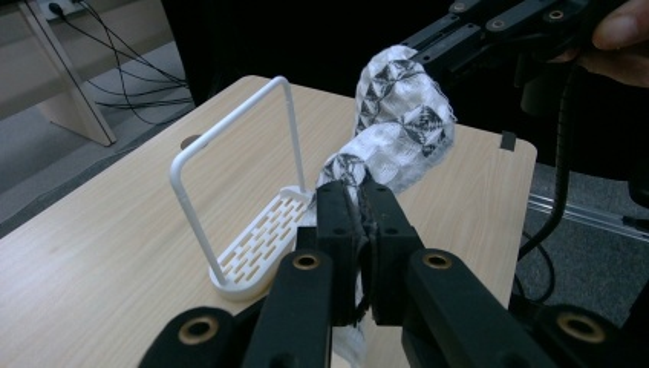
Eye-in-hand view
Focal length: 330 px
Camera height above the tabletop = 13.4 inches.
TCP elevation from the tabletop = 10.1 inches.
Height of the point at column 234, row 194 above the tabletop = 0.0 inches.
